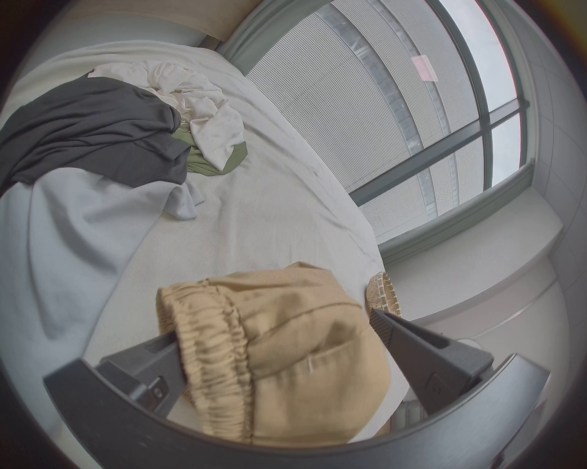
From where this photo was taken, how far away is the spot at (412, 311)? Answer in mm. 1396
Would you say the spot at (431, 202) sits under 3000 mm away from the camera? yes
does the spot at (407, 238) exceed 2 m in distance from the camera no
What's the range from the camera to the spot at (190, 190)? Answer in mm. 185
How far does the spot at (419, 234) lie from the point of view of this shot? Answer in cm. 143.8
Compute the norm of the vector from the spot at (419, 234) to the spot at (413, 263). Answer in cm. 41.7
